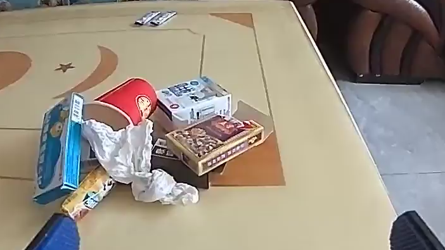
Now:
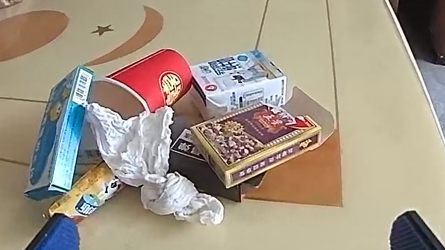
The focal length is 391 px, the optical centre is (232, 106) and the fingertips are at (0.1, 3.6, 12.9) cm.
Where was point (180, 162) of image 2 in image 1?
[158, 162]
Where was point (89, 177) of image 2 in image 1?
[90, 179]
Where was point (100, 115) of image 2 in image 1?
[96, 128]
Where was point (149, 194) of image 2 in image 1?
[139, 187]
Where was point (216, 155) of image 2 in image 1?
[188, 152]
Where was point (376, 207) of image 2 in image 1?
[314, 184]
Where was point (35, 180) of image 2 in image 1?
[44, 185]
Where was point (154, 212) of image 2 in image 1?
[144, 201]
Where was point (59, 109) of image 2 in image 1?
[60, 127]
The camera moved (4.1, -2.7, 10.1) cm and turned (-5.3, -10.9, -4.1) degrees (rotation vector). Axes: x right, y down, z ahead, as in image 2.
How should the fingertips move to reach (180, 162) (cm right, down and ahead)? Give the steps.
In image 1: (158, 162)
Lens distortion: small
Corrected for the turn = (158, 162) rotated by (5.3, 10.9, 4.1) degrees = (231, 122)
Parallax in x = 231 - 180 = 51 px
Pixels from centre = 231 - 232 = -1 px
Depth = (focal length * move right - pixels from centre * move ahead) / parallax = (391 * 4.1 - (-1) * 10.1) / 51 = (1603.1 - (-10.1)) / 51 = 1613.2 / 51 = 31.6 cm
Right of the camera = (x - centre x) * depth / focal length = (180 - 232) * 31.6 / 391 = -4.2 cm
Down from the camera = (y - centre y) * depth / focal length = (162 - 106) * 31.6 / 391 = 4.5 cm
Offset = (right, down, depth) - fingertips = (-4.2, 4.5, 31.6) - (0.1, 3.6, 12.9) = (-4.3, 0.9, 18.7) cm
Between the fingers? no
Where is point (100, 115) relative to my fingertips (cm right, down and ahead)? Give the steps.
In image 1: (96, 128)
Lens distortion: small
Corrected for the turn = (96, 128) rotated by (5.3, 10.9, 4.1) degrees = (175, 85)
Parallax in x = 175 - 100 = 75 px
Pixels from centre = 175 - 232 = -57 px
Depth = (focal length * move right - pixels from centre * move ahead) / parallax = (391 * 4.1 - (-57) * 10.1) / 75 = (1603.1 - (-575.7)) / 75 = 2178.8 / 75 = 29.1 cm
Right of the camera ≈ -10.3 cm
Down from the camera ≈ 0.7 cm
Offset = (right, down, depth) - fingertips = (-10.3, 0.7, 29.1) - (0.1, 3.6, 12.9) = (-10.4, -2.9, 16.2) cm
Between the fingers? no
